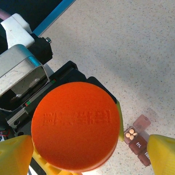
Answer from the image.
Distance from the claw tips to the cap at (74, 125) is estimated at 25 mm.
